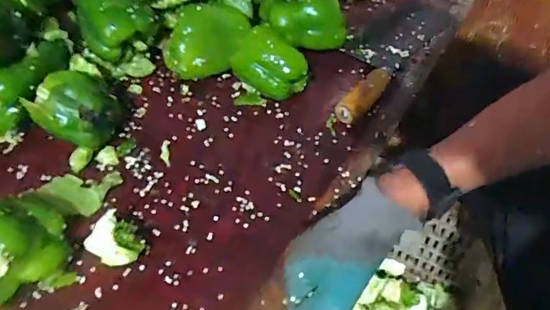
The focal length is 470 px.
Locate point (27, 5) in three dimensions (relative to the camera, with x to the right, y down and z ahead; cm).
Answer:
(-27.5, -16.6, 54.7)

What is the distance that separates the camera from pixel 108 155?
536mm

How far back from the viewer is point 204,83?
598 mm

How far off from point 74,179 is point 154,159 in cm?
8.2

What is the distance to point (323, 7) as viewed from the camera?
58.2cm

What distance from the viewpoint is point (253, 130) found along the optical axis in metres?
0.554

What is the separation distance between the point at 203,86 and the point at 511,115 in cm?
36.1

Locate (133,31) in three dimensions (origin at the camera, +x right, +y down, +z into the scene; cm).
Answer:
(-16.6, -14.5, 57.0)

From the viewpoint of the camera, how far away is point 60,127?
50.8 centimetres

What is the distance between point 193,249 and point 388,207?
211 mm

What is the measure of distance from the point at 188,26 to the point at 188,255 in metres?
0.267

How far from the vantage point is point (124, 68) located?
60.1 cm

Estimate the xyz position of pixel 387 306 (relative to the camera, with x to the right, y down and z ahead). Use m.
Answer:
(0.179, 0.241, 0.738)

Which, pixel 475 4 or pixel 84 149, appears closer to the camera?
pixel 84 149

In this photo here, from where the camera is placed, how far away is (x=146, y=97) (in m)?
0.582

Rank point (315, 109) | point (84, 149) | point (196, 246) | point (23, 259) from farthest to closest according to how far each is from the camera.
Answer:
point (315, 109), point (84, 149), point (196, 246), point (23, 259)

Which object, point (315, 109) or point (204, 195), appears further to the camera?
point (315, 109)

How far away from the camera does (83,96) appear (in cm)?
50.8

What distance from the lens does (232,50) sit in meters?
0.564

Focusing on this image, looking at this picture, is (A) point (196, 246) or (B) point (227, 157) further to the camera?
(B) point (227, 157)

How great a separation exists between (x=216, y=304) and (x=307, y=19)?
35.1 cm

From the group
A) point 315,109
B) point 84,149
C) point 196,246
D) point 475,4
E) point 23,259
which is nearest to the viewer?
point 23,259

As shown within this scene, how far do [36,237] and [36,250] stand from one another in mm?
14
